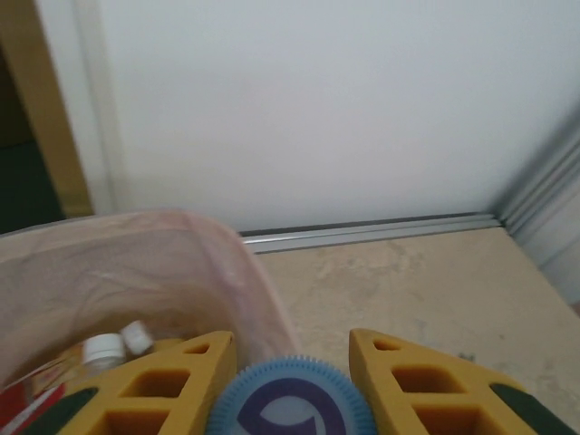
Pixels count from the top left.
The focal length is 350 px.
Is the spot at pixel (401, 98) farther from the camera than the spot at pixel (450, 259), or is it the other way around? Answer: The spot at pixel (450, 259) is the farther one.
The spot at pixel (188, 247): less than 23 centimetres from camera? True or false? Answer: false
Checking: how far is the spot at pixel (271, 344) from my camera right now? Measure in cm. Answer: That's 28.2 centimetres.
I need to know if the spot at pixel (483, 189) is closer than 200 centimetres to the camera. True or false? Answer: true
Depth estimate for the spot at pixel (125, 229), please. Measure in cm. Answer: Its depth is about 30.9 centimetres.
Is the spot at pixel (81, 148) less than 35 centimetres out from the lens? True or false? Answer: false
Tell me the distance between the spot at pixel (271, 344) and the spot at pixel (401, 98). Measure in cm. Answer: My estimate is 50.1 centimetres.
